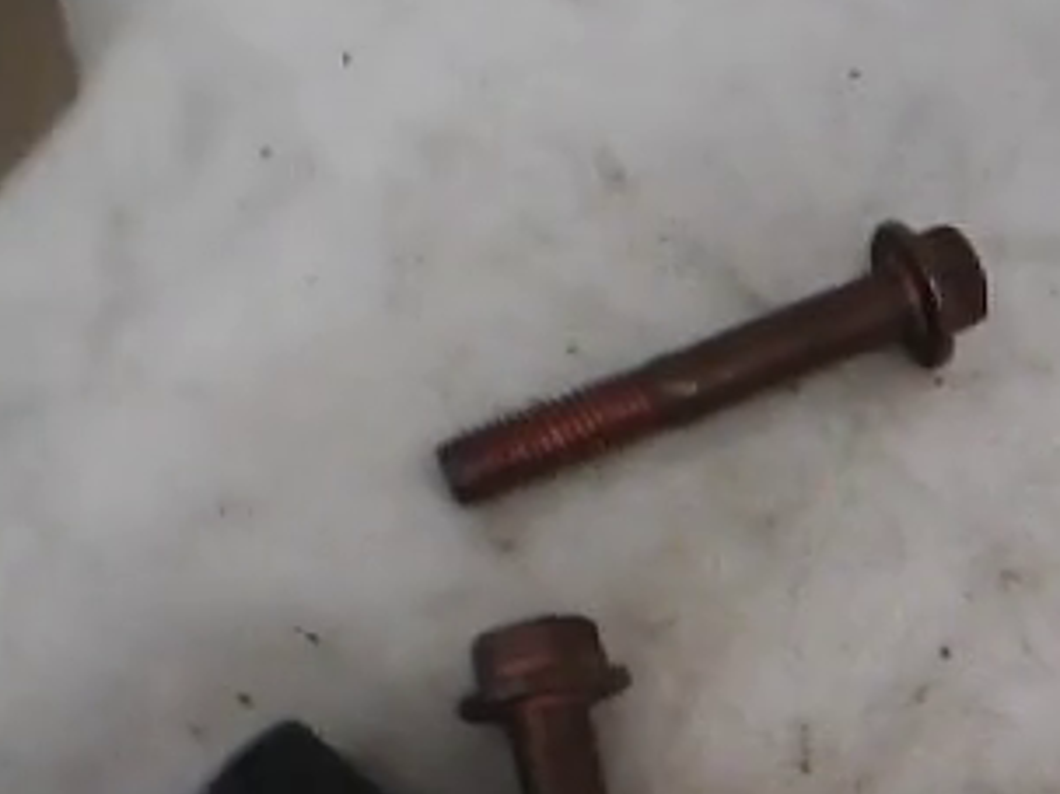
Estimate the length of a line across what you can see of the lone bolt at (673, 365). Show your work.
Actual size ~ 6.7 cm
Opposite edges: (489, 420), (986, 273)
Size in pixels = sqrt((986 - 489)**2 + (420 - 273)**2) = 518 px
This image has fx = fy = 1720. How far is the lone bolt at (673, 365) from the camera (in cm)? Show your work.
Depth = focal length * actual size / size in pixels = 1720 * 6.7 / 518 = 22.2 cm
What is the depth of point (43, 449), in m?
0.212
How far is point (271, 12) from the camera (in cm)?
23.6
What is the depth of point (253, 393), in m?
0.219
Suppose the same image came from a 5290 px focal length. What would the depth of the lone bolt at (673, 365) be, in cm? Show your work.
Depth = focal length * actual size / size in pixels = 5290 * 6.7 / 518 = 68.4 cm
